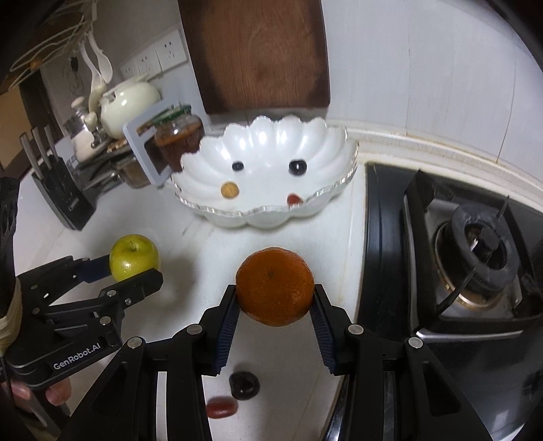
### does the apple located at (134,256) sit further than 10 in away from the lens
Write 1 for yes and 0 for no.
0

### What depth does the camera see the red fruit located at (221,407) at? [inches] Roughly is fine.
5 in.

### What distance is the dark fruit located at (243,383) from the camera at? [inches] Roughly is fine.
6 in.

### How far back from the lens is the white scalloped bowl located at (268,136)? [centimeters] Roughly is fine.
39 cm.

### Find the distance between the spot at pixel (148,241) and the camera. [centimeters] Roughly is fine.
15 cm.

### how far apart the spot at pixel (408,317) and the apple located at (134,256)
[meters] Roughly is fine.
0.25 m.

